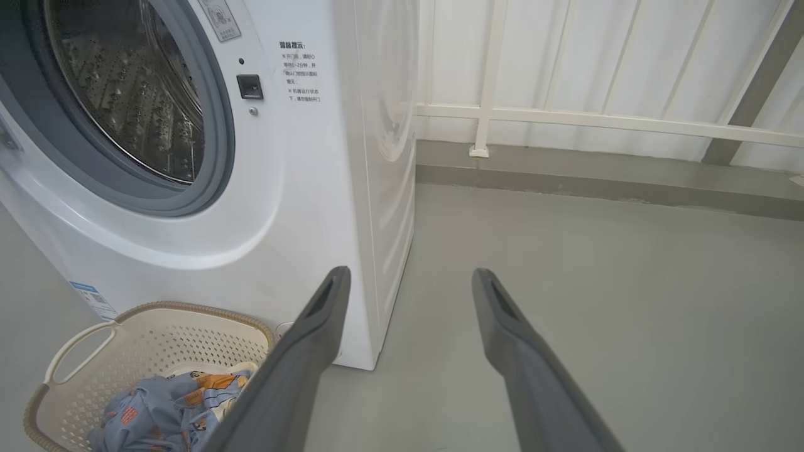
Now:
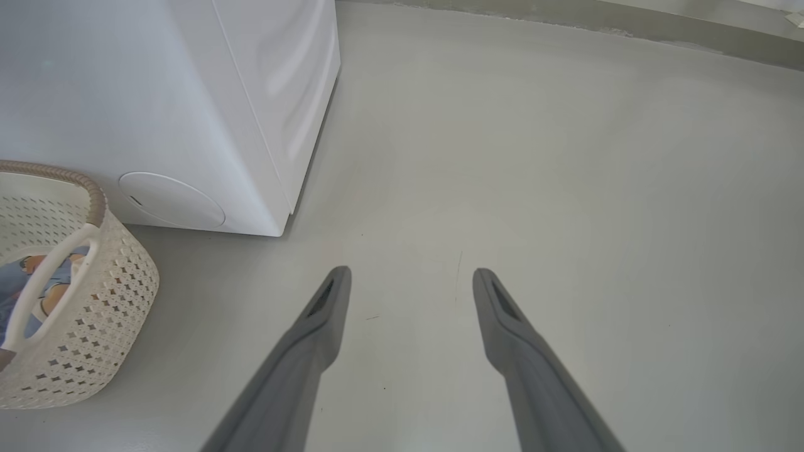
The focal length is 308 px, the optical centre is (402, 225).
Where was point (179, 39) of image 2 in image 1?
[360, 263]
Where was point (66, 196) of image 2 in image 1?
[242, 332]
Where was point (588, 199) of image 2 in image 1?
[623, 353]
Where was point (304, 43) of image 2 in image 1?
[399, 232]
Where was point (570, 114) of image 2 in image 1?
[599, 275]
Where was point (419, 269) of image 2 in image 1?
[482, 409]
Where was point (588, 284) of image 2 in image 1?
[630, 433]
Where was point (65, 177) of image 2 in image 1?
[248, 321]
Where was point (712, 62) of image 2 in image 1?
[727, 222]
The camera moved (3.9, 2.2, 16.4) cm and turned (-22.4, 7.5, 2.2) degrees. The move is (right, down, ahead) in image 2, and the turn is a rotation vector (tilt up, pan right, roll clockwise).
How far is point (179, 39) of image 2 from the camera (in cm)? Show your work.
Match in image 1: (360, 263)
Lens distortion: too large to triangulate
Depth: about 18.2 cm
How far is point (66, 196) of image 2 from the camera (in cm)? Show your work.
Match in image 1: (242, 332)
Lens distortion: too large to triangulate
Depth: about 29.5 cm
